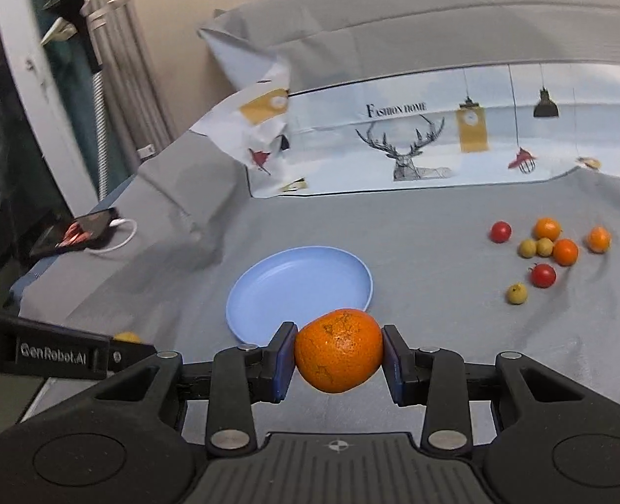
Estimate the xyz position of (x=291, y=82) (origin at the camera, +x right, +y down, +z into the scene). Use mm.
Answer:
(-45, -372, 756)

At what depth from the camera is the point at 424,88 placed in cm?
67.7

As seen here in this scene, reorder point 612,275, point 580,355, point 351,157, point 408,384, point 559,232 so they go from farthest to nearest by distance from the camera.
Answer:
1. point 351,157
2. point 559,232
3. point 612,275
4. point 580,355
5. point 408,384

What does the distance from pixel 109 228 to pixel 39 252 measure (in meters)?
0.134

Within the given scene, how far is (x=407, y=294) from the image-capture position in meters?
0.463

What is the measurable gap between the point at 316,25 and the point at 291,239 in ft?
1.536

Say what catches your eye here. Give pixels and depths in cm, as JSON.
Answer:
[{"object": "orange", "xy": [338, 349], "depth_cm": 11.7}, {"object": "plate", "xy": [263, 280], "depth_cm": 54.2}]

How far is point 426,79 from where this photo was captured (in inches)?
26.31

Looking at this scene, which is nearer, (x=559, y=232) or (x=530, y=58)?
(x=559, y=232)

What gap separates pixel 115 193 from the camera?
575 mm

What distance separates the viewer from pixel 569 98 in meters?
0.560

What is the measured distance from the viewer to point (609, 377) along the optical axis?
0.274m

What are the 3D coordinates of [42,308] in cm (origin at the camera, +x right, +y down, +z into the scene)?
(-33.0, 6.9, 36.4)

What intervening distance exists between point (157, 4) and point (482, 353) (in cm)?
124.1

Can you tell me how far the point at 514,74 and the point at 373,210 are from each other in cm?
40.5

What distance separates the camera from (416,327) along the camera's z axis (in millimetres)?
417

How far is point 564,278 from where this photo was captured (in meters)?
0.396

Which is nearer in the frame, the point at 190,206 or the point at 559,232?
the point at 559,232
